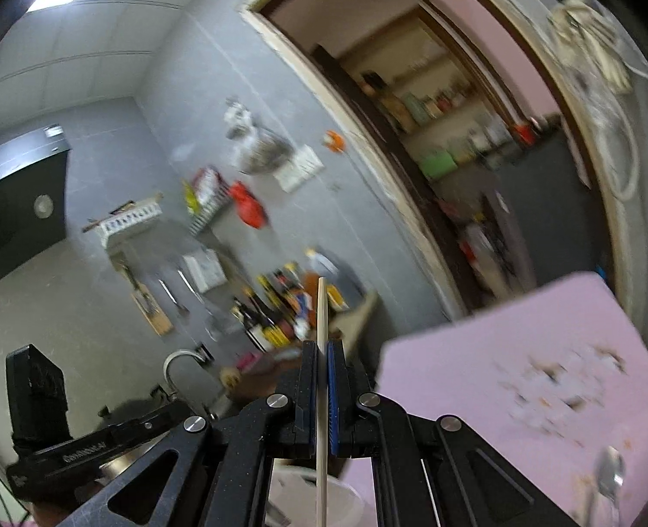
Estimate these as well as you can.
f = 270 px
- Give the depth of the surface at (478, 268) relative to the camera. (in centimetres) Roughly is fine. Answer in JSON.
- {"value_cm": 152}
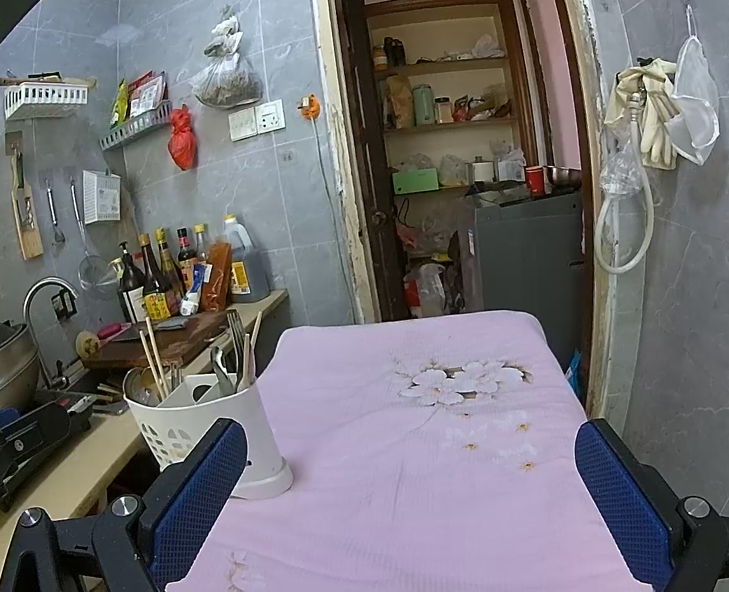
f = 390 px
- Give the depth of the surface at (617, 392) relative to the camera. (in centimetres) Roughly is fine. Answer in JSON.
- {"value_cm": 105}
